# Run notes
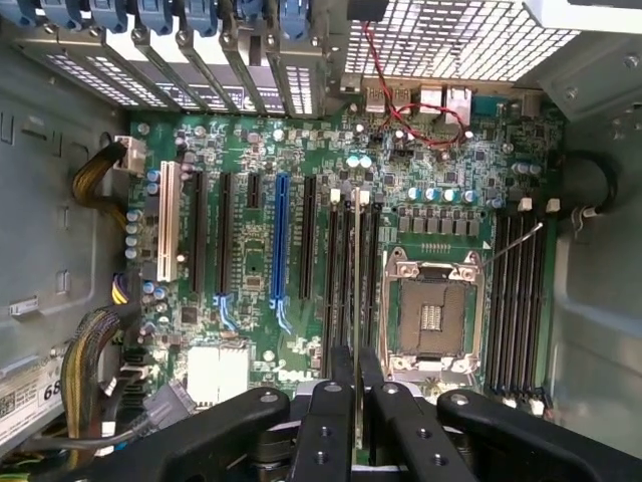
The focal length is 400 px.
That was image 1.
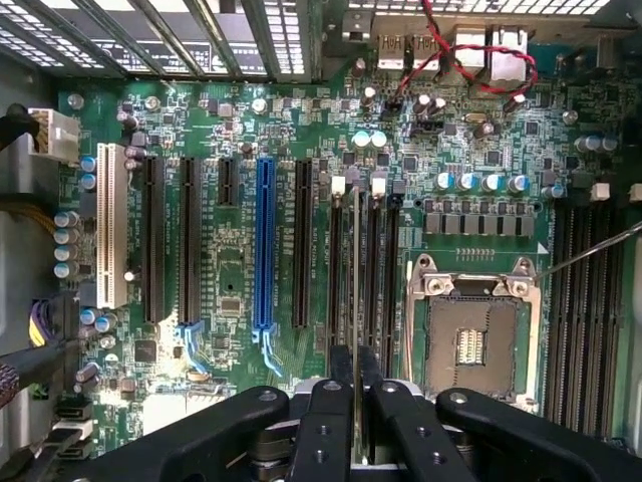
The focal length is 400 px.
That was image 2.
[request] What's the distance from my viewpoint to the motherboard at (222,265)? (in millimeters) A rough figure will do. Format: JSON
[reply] {"estimate_mm": 217}
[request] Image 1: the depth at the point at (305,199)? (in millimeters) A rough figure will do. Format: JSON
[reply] {"estimate_mm": 282}
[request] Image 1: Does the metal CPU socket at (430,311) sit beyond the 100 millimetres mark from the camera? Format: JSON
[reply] {"estimate": true}
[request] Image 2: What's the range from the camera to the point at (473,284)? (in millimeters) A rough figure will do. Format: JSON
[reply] {"estimate_mm": 218}
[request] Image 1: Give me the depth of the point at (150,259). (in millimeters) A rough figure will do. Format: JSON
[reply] {"estimate_mm": 292}
